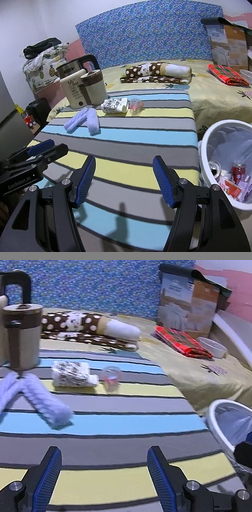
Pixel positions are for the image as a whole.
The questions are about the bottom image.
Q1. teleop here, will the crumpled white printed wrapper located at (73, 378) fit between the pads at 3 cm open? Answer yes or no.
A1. no

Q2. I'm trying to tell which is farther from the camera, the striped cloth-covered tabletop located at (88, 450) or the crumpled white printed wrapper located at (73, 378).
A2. the crumpled white printed wrapper

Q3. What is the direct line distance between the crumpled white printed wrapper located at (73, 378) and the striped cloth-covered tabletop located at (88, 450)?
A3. 13.9 cm

